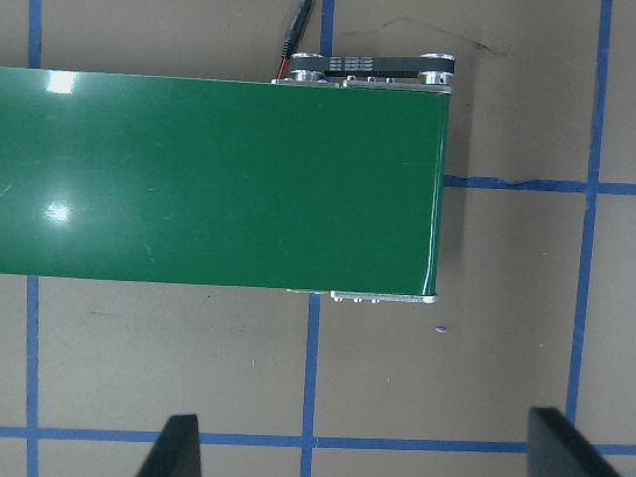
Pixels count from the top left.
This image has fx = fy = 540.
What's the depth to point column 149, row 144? 388 millimeters
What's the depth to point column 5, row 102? 382 millimeters
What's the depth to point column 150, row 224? 394 millimeters
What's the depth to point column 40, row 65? 446 millimeters
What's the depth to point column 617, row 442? 501 millimeters
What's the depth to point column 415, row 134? 389 millimeters
